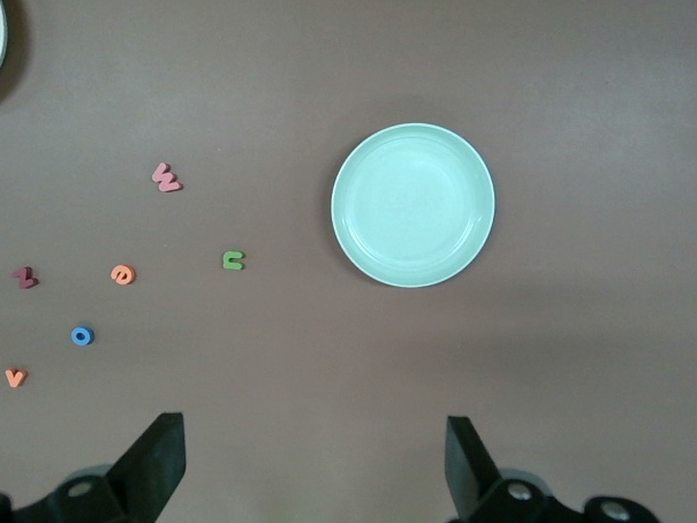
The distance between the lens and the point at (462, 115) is 54.4 cm.
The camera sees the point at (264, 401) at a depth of 61.3 cm.
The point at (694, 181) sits 55.8 cm from the camera.
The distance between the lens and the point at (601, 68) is 53.3 cm.
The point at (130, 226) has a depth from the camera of 56.8 cm.
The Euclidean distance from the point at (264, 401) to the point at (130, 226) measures 29.2 cm.
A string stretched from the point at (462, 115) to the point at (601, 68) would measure 17.5 cm.
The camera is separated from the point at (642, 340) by 59.4 cm.
